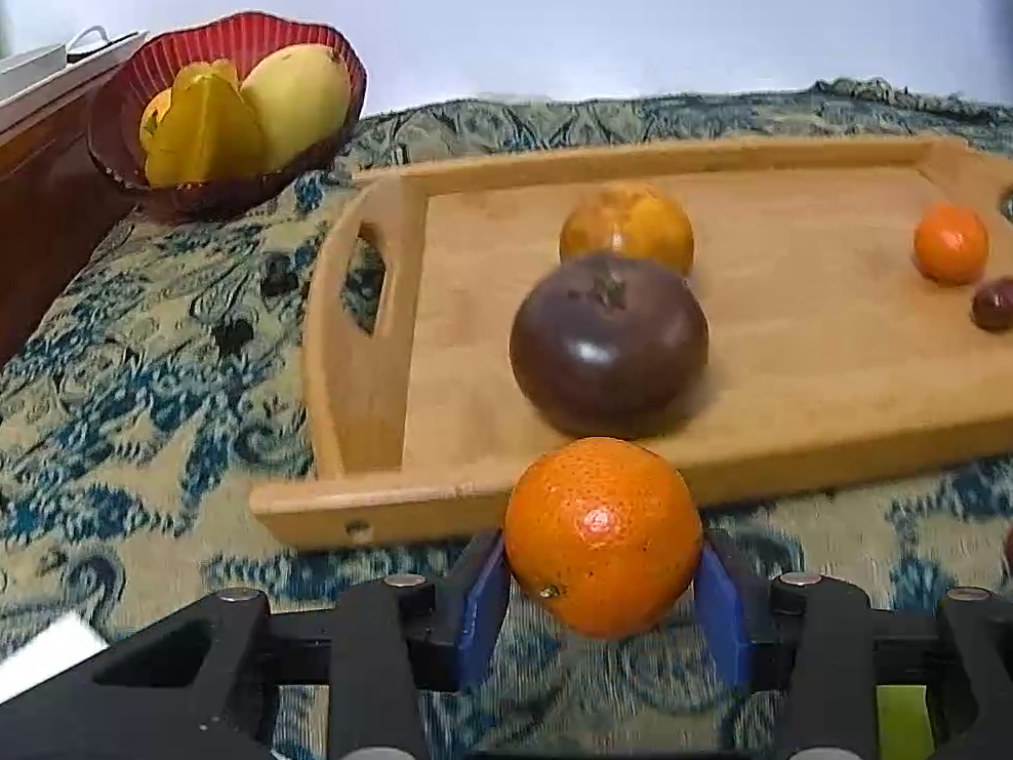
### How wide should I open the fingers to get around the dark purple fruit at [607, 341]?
~5.8 centimeters

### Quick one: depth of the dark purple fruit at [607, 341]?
~23.2 centimeters

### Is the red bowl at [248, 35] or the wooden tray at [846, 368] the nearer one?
The wooden tray

